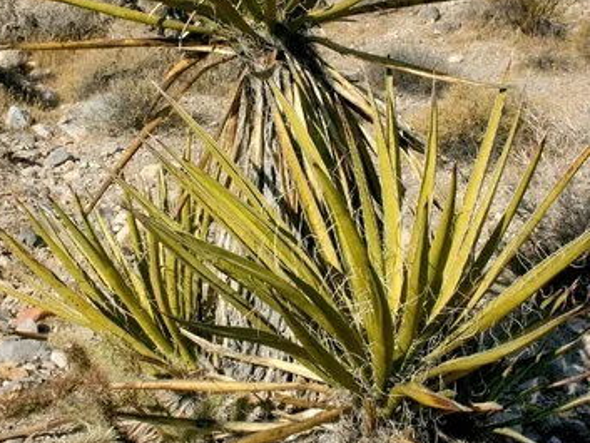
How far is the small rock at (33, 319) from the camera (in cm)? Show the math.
Opposite edges: (16, 316), (47, 316)
True size ≈ 18.2 cm
Size in the image = 47 - 16 = 31 px
Focal length ≈ 810 px
Distance = focal length × true size / size in the image = 810 × 18.2 / 31 = 475.5 cm
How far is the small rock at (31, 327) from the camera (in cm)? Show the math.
Opposite edges: (15, 327), (48, 330)
True size ≈ 18.7 cm
Size in the image = √((48 - 15)² + (330 - 327)²) = 33 px
Distance = focal length × true size / size in the image = 810 × 18.7 / 33 = 459.0 cm
